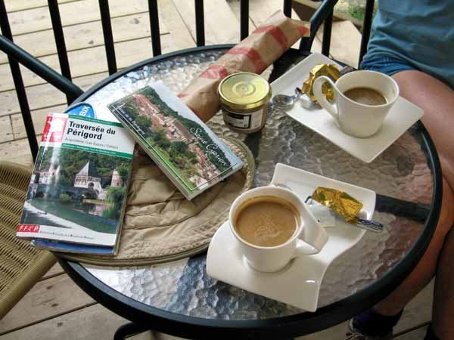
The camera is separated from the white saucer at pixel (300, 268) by 1.13 meters.
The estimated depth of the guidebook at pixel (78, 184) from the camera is 1.22 meters.
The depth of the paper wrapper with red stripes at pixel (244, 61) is 1.38 meters.
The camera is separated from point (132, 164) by 1.26 meters.
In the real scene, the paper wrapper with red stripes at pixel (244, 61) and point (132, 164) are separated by 0.26 meters, point to point.
